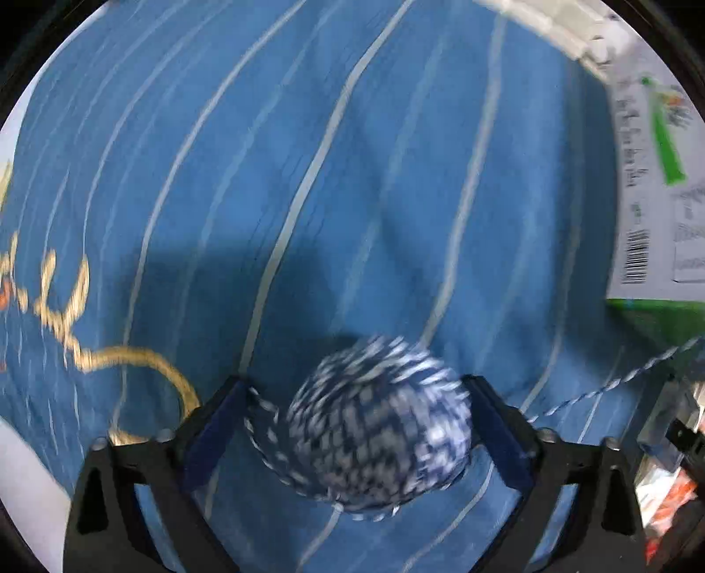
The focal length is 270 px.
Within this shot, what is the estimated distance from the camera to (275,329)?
0.11 meters

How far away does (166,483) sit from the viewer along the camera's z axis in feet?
0.14

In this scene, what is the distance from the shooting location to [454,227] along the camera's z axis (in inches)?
4.41

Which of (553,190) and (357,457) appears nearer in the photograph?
(357,457)

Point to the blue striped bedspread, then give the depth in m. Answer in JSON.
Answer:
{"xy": [309, 176], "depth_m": 0.107}

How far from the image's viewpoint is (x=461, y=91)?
10.6 cm

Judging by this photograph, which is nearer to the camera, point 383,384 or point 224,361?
point 383,384

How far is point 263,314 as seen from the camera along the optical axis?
0.363ft

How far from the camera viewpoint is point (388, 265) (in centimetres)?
11.2

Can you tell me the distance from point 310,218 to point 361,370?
0.213 ft

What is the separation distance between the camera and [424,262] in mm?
112

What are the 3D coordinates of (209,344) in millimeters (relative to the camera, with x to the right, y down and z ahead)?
(-66, 20, 110)

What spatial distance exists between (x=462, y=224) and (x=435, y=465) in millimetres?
99

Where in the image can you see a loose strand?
(617,384)

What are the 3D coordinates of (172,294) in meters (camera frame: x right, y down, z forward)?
(-0.087, -0.003, 0.108)

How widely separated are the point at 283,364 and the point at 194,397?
49mm

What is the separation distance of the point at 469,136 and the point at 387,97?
4.5 centimetres

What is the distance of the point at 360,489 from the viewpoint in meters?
0.07
